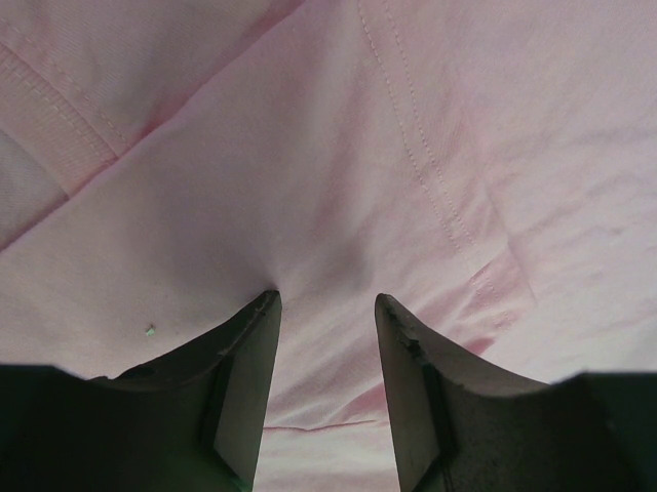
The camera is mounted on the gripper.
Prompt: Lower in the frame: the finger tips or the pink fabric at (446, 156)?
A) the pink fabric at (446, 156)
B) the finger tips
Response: B) the finger tips

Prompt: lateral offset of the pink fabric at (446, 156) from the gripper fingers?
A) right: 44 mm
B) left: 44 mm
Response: A) right: 44 mm

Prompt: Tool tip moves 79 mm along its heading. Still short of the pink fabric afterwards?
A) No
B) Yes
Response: A) No

